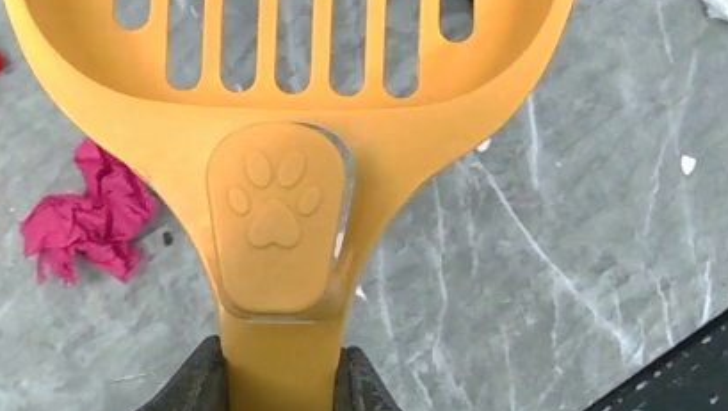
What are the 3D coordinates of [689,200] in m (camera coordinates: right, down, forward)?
(0.159, -0.002, 0.385)

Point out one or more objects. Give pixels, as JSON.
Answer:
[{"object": "scoop", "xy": [267, 48]}]

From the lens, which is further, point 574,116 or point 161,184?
point 574,116

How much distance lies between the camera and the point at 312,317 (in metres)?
0.122

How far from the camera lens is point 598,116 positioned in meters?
0.376

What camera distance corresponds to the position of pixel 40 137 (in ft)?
1.028

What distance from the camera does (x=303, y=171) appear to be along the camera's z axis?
0.374 ft

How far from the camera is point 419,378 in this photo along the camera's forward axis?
34.7 cm

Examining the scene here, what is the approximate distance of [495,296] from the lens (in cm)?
35.8

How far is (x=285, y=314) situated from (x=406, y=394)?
0.784 ft

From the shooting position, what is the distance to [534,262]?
36.4 cm

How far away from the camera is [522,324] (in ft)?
1.184

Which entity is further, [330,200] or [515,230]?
[515,230]

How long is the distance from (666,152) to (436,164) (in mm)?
290

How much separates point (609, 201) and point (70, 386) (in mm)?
260

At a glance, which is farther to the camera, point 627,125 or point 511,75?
point 627,125

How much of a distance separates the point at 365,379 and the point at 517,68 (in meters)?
0.056

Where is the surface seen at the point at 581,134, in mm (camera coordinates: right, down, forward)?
(102, -33, 373)
